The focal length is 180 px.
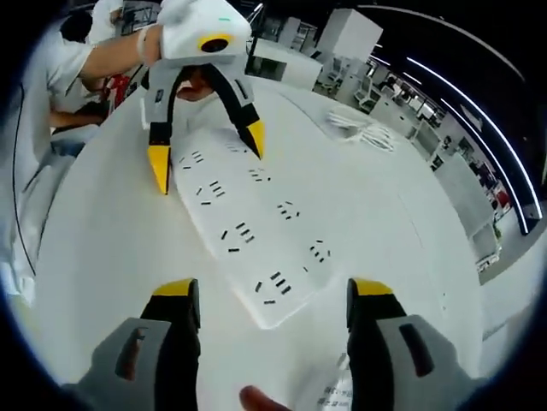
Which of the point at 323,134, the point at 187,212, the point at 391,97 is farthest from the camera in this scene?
the point at 391,97

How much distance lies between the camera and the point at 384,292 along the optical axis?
0.238 ft

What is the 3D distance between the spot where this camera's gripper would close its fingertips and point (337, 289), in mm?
64

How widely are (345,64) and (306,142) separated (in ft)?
13.870

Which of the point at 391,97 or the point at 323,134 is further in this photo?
the point at 391,97

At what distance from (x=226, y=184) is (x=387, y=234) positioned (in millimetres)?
228

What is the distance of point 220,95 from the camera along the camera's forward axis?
6.60 inches

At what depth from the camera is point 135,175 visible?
0.156 metres

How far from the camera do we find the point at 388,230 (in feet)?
0.748

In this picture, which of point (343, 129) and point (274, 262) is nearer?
point (274, 262)

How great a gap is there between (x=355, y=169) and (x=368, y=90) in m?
3.144

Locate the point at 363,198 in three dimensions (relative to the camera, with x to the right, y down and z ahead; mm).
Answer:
(138, -9, 250)

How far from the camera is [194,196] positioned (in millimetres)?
141

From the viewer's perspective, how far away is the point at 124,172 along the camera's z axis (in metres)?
0.152

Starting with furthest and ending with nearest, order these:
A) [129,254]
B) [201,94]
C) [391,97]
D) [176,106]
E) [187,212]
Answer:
[391,97] > [176,106] > [201,94] > [187,212] > [129,254]

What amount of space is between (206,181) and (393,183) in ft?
1.182

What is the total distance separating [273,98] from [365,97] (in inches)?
118.25

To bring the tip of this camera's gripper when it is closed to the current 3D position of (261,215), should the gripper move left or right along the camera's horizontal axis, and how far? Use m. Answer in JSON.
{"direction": "left", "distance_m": 0.020}

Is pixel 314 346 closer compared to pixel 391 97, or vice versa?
pixel 314 346

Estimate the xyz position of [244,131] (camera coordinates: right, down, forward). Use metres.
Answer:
(-0.031, -0.080, 0.186)

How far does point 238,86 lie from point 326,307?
23.9 cm

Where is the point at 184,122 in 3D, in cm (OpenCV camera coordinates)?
(-13.4, -12.3, 22.9)

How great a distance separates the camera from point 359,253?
188 millimetres

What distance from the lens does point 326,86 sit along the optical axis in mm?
3465

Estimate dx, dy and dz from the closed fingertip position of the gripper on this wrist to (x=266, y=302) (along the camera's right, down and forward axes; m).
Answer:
(-0.016, 0.011, -0.019)

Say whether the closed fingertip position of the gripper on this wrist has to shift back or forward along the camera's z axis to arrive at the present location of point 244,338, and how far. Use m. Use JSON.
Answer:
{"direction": "back", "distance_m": 0.020}

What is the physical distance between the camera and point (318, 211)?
20.5 cm
